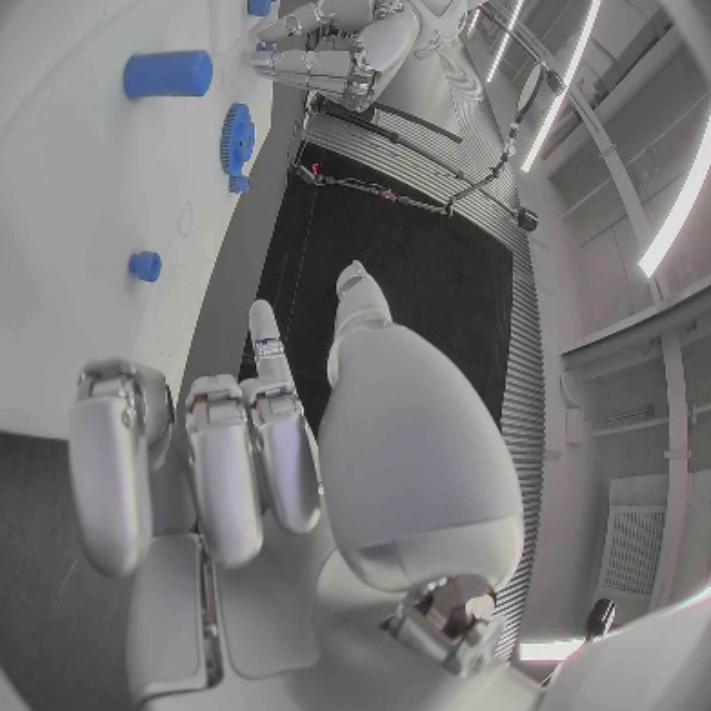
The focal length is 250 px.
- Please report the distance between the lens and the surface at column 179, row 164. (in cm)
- around 11.9 cm
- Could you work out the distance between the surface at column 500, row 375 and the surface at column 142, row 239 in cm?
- around 154.9 cm
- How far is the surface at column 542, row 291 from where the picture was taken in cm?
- around 162.9 cm
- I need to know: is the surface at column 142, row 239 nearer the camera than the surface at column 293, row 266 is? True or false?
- true
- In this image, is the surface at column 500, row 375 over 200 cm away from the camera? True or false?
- false
